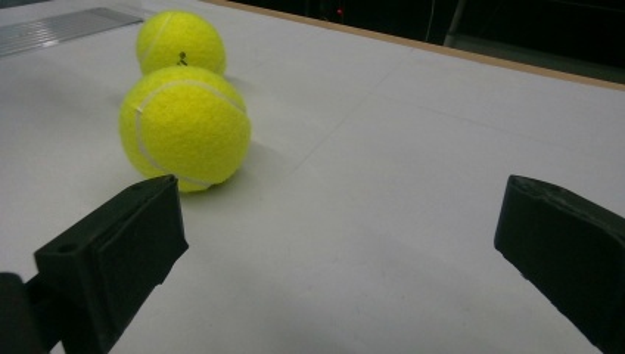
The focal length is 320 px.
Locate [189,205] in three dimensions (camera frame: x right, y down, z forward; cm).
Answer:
(-6.8, 1.6, 17.7)

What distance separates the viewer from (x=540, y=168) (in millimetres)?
224

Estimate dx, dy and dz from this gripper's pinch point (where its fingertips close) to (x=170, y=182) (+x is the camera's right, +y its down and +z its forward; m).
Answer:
(-0.045, -0.005, -0.031)

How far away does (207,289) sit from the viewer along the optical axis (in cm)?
13.9

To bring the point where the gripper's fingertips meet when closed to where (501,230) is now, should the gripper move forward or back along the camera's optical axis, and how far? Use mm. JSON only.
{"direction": "back", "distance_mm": 26}

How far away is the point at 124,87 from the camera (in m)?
0.28

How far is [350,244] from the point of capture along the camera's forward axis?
0.535 ft

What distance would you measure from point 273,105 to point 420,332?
199 mm

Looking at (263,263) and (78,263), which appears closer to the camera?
(78,263)

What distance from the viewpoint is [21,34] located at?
0.36 metres

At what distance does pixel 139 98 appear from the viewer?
0.15m

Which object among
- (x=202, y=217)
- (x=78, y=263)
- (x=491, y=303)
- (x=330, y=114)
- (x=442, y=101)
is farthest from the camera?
(x=442, y=101)

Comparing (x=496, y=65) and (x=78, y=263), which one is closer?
(x=78, y=263)

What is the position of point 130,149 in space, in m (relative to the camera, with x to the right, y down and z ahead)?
(-0.085, -0.013, 0.150)

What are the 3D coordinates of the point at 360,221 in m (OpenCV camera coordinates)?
(0.026, 0.025, 0.175)

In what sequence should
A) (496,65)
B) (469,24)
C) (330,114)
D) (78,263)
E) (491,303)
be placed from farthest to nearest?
(469,24) → (496,65) → (330,114) → (491,303) → (78,263)

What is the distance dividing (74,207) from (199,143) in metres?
0.09

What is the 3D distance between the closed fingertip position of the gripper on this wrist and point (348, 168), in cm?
9.9

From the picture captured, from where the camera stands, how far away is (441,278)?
5.97 inches

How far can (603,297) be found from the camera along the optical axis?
64mm

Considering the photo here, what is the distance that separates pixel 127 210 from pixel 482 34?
5.373ft

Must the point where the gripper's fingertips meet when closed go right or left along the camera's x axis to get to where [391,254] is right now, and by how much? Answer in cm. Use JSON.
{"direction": "right", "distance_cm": 3.1}

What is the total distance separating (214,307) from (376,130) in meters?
0.17

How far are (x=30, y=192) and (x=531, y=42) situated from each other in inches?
63.74

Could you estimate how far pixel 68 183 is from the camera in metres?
0.18

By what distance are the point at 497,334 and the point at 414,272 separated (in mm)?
40
